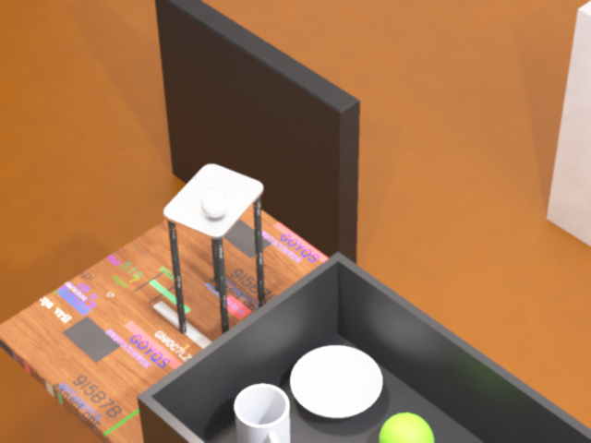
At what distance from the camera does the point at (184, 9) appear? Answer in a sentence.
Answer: The point at (184, 9) sits about 10.3 feet away.
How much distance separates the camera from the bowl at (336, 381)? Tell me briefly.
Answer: About 7.2 feet from the camera.
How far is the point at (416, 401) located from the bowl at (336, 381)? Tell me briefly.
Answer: 0.4 feet or so.
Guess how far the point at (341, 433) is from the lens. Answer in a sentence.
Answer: It's roughly 7.0 feet from the lens.
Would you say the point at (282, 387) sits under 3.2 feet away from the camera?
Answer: No.
